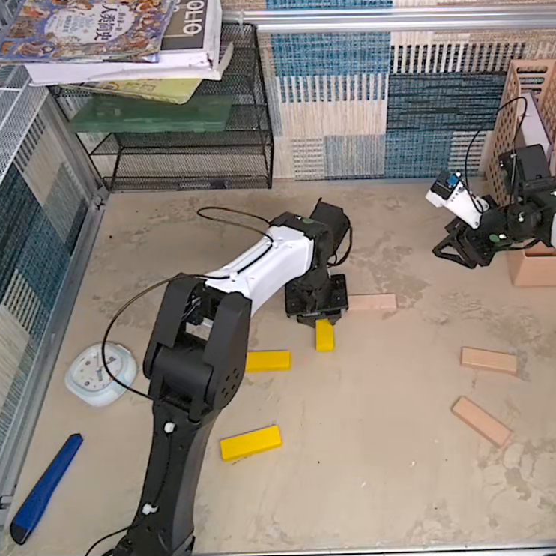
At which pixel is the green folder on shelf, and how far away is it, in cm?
(91, 113), 101.4 cm
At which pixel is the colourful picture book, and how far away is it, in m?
(61, 22), 0.830 m
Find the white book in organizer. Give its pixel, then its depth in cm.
(533, 125), 101.7 cm
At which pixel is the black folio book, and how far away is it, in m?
(192, 49), 0.810 m
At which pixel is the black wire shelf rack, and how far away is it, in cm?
(134, 135), 116.2 cm
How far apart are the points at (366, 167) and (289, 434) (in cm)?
59.7
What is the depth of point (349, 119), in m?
1.160
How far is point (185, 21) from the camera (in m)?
0.848
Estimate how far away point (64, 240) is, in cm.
115.2
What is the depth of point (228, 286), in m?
0.617
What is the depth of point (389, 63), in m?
1.054
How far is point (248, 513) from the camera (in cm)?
81.8
